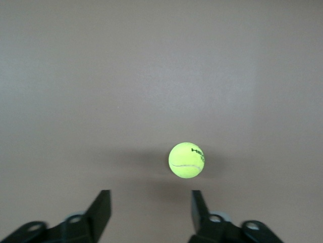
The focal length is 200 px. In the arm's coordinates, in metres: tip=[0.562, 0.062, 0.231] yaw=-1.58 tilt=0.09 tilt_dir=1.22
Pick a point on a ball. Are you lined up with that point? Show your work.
Ball: pixel (186, 160)
Going straight down, the gripper lands at: (167, 147)
Gap right in the picture: about 0.035 m
Gap up in the picture: about -0.012 m
Picture right, in the arm's axes = (cos(yaw), sin(yaw)) = (cos(-1.58), sin(-1.58)) = (-0.009, -1.000)
Picture up, in the arm's axes = (-sin(yaw), cos(yaw)) = (1.000, -0.009)
Move = gap right * picture right + gap up * picture up = 0.035 * (-0.009, -1.000) + (-0.012) * (1.000, -0.009) = (-0.012, -0.035) m
New position = tip + move = (0.562, 0.062) + (-0.012, -0.035) = (0.550, 0.027) m
Distance to move = sqrt((-0.012)^2 + (-0.035)^2) = 0.037 m
Lined up (within 0.02 m)? 0.037 >= 0.02, so no
